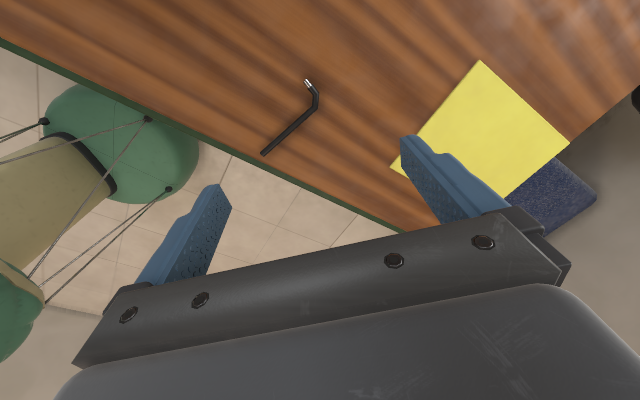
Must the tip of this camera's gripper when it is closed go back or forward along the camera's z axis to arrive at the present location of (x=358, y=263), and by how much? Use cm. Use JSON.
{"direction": "back", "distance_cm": 9.1}

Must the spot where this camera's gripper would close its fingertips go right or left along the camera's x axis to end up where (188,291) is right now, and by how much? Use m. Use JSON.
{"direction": "left", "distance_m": 0.030}

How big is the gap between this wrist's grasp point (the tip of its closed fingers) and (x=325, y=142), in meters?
0.32

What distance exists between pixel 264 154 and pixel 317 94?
142 mm

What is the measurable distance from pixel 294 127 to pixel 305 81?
0.248ft

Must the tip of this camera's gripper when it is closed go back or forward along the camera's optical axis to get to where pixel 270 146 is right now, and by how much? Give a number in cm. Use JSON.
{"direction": "forward", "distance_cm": 29.2}

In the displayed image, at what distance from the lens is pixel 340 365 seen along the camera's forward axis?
43 millimetres

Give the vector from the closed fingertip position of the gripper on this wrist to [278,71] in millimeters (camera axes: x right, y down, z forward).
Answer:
(-59, -186, 234)

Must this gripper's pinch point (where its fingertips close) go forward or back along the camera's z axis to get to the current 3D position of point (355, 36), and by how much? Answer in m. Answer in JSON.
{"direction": "forward", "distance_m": 0.212}

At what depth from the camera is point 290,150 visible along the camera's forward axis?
46.3cm

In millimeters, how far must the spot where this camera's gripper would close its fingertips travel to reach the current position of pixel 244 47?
318

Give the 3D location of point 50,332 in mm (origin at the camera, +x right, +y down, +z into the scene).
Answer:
(-1947, 957, 1772)

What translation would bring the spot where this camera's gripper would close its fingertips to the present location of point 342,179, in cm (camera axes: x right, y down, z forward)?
(5.3, -2.7, 35.4)

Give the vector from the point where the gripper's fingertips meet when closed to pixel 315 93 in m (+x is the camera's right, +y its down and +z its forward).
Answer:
(-0.001, -0.156, 0.244)

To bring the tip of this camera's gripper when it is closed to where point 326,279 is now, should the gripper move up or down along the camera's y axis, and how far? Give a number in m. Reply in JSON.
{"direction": "down", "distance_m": 0.035}

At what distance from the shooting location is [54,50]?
355 mm

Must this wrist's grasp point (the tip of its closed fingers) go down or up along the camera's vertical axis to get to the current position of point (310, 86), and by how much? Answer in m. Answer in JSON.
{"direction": "up", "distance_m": 0.165}

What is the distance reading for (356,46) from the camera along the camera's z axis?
37.2 centimetres

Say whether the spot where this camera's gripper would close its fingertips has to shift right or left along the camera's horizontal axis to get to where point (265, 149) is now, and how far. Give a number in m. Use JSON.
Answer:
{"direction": "left", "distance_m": 0.093}
